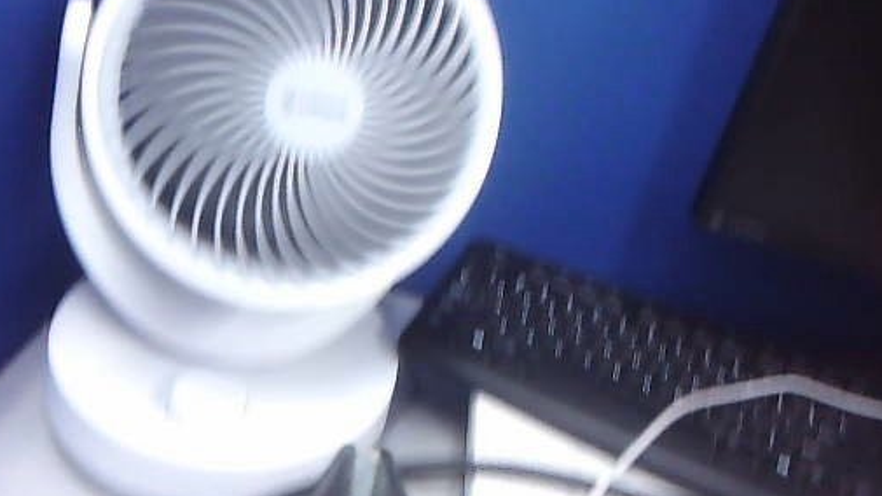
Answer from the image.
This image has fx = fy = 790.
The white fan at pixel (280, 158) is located 13 in from the end effector's fingertips.
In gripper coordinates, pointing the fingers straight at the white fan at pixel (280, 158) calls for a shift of 3 in to the left and 5 in down.
